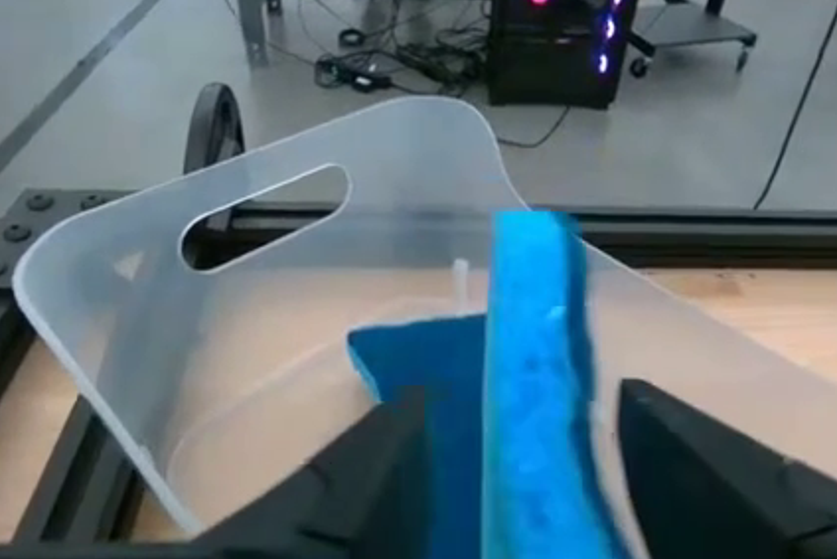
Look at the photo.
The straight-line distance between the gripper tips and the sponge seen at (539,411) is 8 millimetres.
